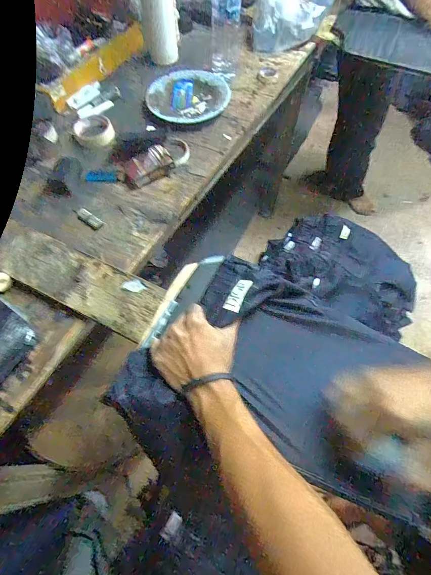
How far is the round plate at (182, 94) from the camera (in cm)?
70.1
